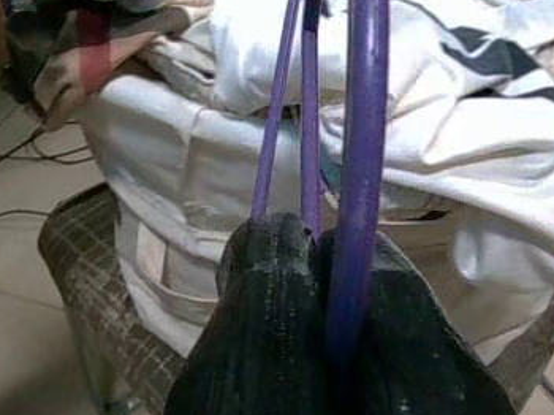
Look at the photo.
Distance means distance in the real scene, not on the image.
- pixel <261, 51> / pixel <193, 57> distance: 6.9 cm
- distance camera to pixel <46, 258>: 65.8 cm
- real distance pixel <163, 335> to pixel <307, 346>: 50.1 cm
